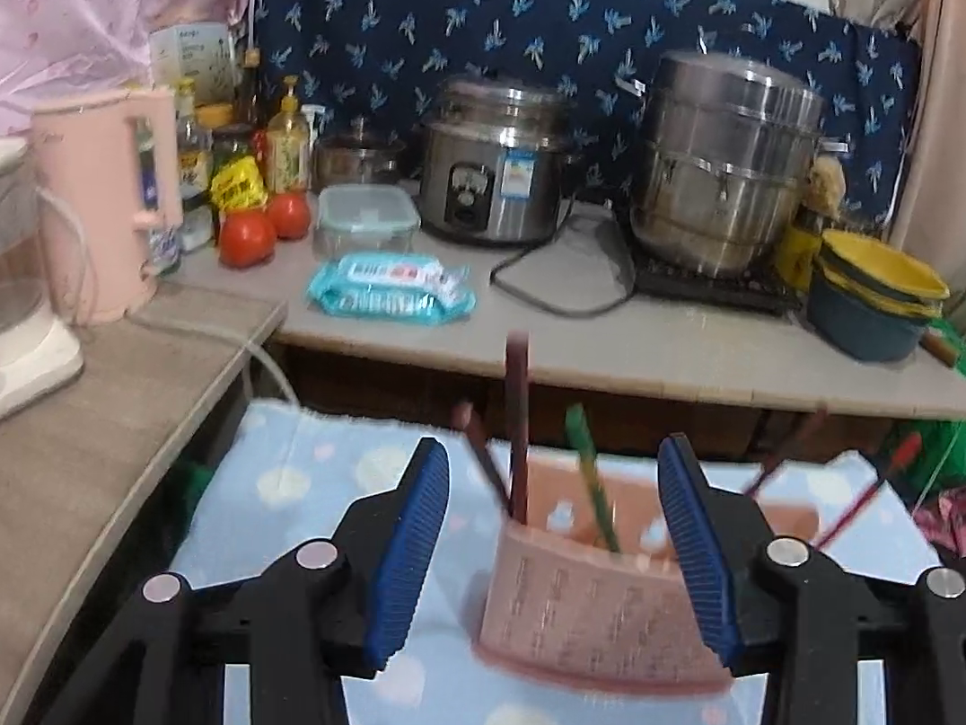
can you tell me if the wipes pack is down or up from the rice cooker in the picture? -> Down
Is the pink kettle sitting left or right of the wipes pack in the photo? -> Left
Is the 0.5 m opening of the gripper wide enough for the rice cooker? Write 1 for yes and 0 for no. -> 1
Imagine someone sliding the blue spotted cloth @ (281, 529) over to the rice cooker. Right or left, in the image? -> Right
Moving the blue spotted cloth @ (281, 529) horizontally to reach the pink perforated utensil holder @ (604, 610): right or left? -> Right
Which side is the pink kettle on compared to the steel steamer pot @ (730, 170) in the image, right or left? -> Left
